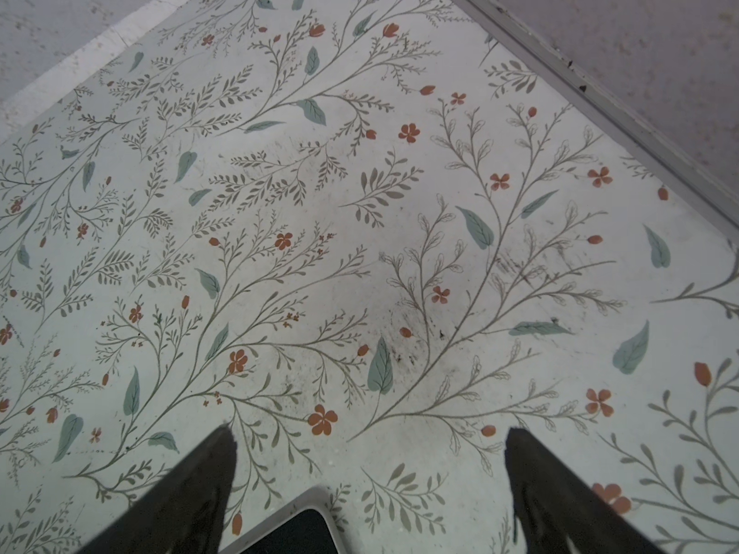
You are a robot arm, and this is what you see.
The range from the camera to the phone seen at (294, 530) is 19.0 cm.
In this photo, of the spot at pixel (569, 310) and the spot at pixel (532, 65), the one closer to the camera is the spot at pixel (569, 310).
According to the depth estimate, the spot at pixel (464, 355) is 19.9 cm from the camera.
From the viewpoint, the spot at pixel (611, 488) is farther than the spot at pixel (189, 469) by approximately 8.9 cm.
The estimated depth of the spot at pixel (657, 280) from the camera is 18.5 cm.
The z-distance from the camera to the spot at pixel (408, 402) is 19.9 cm.
